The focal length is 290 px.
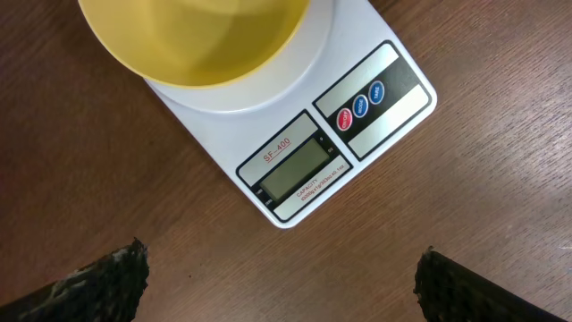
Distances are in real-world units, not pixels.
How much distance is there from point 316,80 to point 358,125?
0.04m

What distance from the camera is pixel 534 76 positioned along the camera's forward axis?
0.22m

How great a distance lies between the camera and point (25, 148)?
0.785 ft

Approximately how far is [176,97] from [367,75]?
131 mm

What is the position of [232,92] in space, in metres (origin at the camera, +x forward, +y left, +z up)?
(0.190, 0.035, 0.045)

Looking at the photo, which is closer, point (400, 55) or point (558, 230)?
point (400, 55)

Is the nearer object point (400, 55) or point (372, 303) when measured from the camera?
point (400, 55)

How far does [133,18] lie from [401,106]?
180 millimetres

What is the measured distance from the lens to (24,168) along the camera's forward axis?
24.1 centimetres

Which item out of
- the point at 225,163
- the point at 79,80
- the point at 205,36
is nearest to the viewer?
the point at 205,36

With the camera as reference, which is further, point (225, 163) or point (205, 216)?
point (205, 216)

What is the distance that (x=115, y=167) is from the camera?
0.779ft

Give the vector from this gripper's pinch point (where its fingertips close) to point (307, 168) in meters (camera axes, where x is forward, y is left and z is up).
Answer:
(0.117, -0.016, 0.029)

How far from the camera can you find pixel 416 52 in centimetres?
21.7

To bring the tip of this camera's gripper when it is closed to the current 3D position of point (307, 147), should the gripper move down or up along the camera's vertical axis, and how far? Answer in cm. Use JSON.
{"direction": "up", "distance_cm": 4.4}

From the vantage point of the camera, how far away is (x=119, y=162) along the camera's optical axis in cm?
23.7

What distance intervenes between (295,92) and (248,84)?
0.108ft

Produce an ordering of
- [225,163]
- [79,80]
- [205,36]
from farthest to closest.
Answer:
[79,80] → [225,163] → [205,36]

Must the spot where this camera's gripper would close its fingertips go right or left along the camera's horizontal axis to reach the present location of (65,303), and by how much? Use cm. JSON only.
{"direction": "left", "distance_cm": 4.6}

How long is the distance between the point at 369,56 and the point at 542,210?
18.5 cm

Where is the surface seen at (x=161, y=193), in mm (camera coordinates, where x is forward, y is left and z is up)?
(238, 103, -26)

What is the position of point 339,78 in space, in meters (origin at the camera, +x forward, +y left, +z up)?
(0.200, -0.036, 0.057)

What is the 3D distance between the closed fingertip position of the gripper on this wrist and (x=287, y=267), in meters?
0.15

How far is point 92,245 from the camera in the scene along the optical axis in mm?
245

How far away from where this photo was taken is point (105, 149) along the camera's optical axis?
0.24 m

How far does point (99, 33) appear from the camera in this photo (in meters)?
0.14

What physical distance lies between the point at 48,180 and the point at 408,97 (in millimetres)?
295
